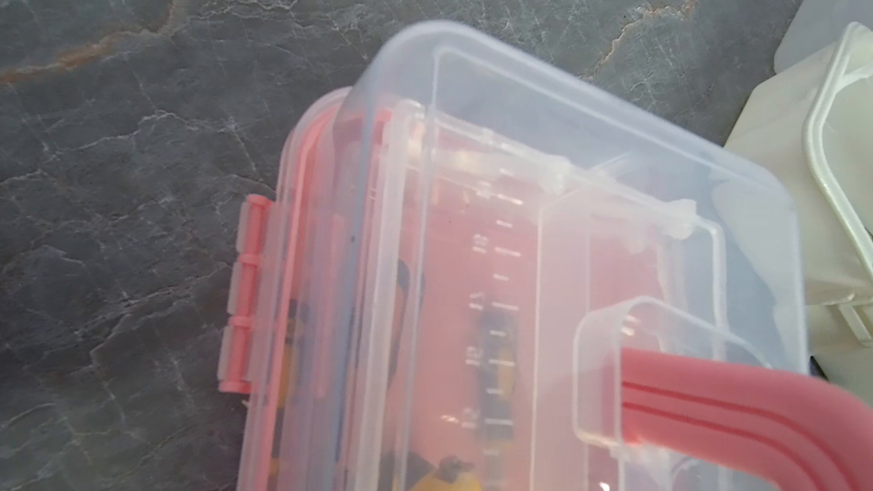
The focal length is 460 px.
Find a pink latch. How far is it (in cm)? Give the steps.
Pixel: (233, 361)
Edges: (233, 392), (256, 195)
Apparent size = √((256 − 233)² + (392 − 195)²) = 198 px
Real size ≈ 6.9 cm
Distance = focal length × real size / apparent size = 460 × 6.9 / 198 = 16.0 cm
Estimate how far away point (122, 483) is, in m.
0.162
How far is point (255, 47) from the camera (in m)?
0.203
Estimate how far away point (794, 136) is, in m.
0.285
